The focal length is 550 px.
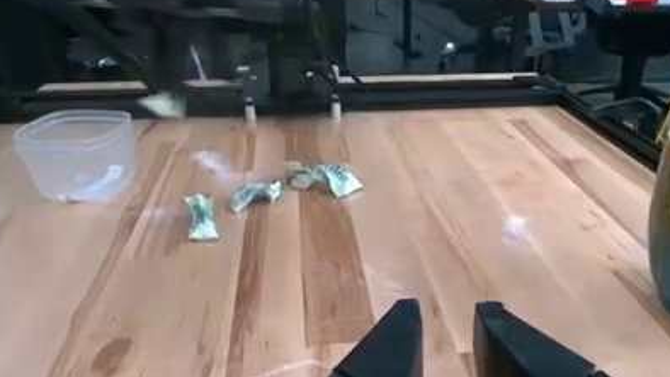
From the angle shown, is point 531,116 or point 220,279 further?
point 531,116

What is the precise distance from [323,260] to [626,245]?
0.237 metres

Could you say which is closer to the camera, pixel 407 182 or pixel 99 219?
pixel 99 219

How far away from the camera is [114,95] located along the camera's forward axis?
0.758m

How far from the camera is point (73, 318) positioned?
359 millimetres

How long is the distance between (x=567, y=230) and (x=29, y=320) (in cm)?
38.8

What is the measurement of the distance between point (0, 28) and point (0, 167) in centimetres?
21.6

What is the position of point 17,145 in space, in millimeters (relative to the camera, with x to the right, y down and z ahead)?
(-259, -34, 490)

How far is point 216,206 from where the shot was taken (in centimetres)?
49.8

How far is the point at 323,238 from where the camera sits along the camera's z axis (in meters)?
0.438

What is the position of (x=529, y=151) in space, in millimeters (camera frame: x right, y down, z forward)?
(215, -40, 592)

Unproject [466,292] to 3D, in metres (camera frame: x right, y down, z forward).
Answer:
(0.089, 0.071, 0.362)

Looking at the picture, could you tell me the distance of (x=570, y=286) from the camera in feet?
1.192

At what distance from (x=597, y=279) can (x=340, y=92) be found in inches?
17.69

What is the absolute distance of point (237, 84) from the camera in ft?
2.483

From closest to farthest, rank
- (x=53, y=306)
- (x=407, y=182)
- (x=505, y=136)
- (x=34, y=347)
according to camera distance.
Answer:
(x=34, y=347) < (x=53, y=306) < (x=407, y=182) < (x=505, y=136)

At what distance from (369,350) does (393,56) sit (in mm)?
3329

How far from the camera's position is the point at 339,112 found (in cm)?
70.6

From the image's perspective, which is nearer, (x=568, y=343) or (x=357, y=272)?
(x=568, y=343)

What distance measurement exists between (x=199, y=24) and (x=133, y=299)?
0.238 metres

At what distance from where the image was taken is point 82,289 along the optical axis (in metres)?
0.388

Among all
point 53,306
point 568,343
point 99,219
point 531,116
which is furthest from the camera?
point 531,116

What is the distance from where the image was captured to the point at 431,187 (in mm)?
518
